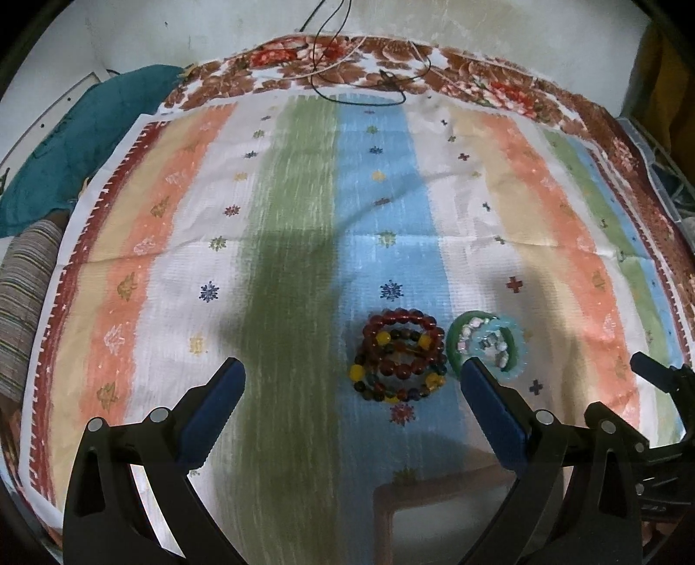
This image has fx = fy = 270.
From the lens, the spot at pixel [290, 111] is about 41.4 cm away.
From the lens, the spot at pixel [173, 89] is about 47.1 cm away.
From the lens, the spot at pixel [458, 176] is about 33.6 cm away.
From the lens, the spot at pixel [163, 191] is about 32.0 cm away.
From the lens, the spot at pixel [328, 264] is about 27.0 cm away.
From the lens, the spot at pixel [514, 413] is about 6.8 cm away.
